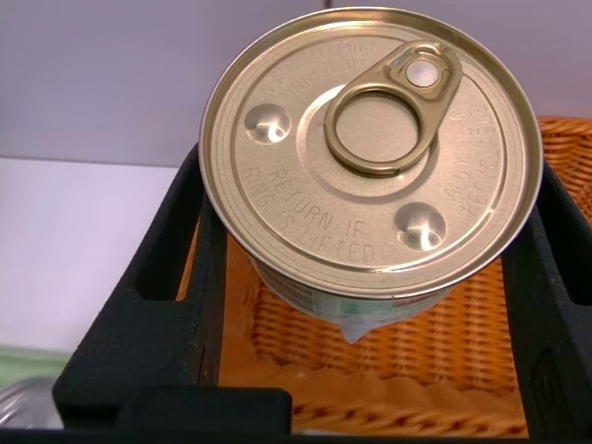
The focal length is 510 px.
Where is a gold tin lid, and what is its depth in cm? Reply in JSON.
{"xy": [372, 146], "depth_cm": 9.7}
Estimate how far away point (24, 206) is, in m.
0.426
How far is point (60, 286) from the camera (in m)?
0.380
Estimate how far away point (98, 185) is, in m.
0.434
